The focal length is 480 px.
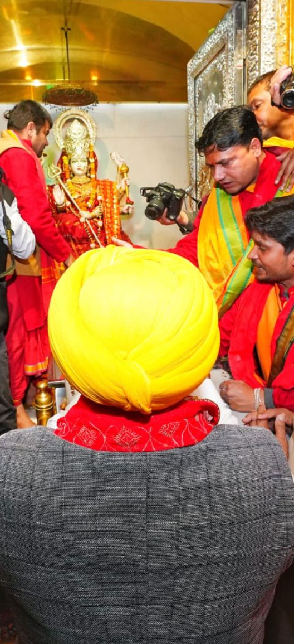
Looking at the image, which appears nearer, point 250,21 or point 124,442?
point 124,442

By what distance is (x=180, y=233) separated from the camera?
208 inches

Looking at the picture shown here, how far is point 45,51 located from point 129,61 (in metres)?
0.81

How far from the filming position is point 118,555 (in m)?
0.59

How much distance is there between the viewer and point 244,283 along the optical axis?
6.32 ft

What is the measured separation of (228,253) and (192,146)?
220 cm

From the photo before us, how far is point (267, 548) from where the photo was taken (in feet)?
2.06

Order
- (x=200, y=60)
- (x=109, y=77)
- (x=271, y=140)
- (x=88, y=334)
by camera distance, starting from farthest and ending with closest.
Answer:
(x=109, y=77) > (x=200, y=60) > (x=271, y=140) > (x=88, y=334)

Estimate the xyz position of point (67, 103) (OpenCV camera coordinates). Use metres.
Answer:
(-0.70, -1.93, 4.27)

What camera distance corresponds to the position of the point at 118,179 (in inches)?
178

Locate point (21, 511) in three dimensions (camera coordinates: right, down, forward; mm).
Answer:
(-152, 229, 588)

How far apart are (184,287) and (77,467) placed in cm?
25

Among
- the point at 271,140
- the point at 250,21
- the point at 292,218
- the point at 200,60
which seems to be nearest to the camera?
the point at 292,218

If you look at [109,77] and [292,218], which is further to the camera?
[109,77]

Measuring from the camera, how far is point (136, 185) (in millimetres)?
5132

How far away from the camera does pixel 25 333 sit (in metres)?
2.53

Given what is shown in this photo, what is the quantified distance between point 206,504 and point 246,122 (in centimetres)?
166

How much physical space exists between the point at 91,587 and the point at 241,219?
1.71 m

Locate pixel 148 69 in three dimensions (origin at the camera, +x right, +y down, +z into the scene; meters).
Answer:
(0.01, -2.51, 4.81)

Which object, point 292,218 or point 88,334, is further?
point 292,218

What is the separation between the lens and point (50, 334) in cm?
61

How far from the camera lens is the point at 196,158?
155 inches

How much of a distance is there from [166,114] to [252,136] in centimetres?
350
